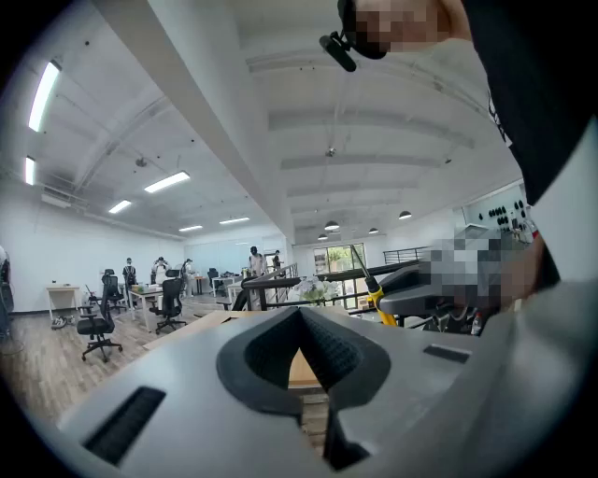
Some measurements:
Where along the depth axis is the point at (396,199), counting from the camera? 5880mm
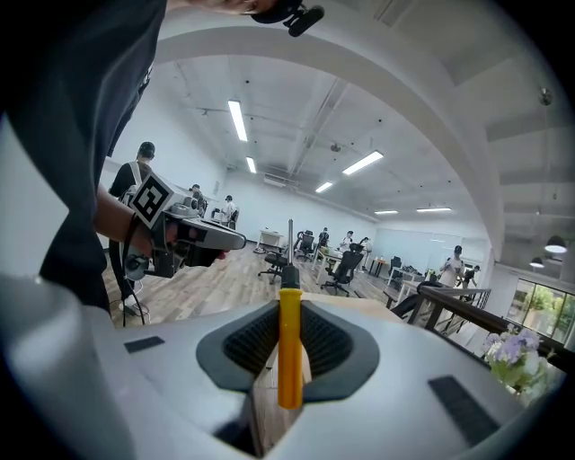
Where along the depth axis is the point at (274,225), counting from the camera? 5655mm
